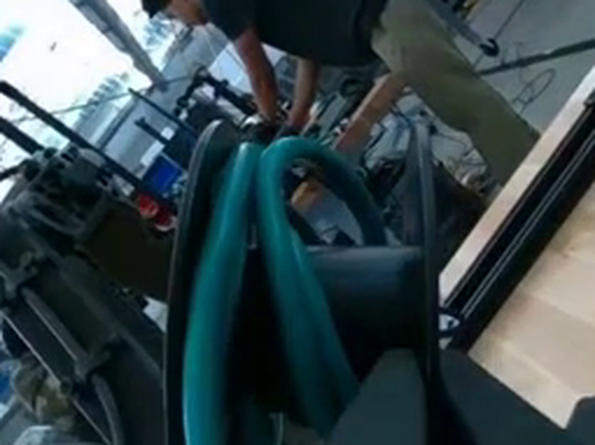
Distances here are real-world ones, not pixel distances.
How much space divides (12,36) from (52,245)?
4.946 meters

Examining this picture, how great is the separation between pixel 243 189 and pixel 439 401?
0.157ft

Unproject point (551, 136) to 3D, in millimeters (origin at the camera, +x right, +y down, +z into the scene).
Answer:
(274, -93, 794)

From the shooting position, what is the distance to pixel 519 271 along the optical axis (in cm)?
65.3

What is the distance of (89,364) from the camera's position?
0.330 m

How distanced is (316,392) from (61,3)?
5.324 metres

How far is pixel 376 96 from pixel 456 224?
0.761m

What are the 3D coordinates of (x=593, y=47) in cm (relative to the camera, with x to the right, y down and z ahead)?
(133.6, -78.7, 331.5)

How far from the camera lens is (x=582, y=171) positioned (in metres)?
0.651

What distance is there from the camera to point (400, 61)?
211.8 centimetres

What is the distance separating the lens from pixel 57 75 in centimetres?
501.2

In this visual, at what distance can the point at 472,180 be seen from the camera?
272.3 centimetres

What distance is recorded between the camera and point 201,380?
10.6cm

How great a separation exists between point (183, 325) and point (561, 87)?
140.18 inches

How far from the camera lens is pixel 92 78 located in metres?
5.086

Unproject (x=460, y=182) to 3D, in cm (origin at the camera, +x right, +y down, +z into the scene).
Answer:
(59.4, -14.3, 269.4)

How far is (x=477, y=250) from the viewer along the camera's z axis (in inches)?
29.94

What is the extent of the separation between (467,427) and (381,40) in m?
2.143
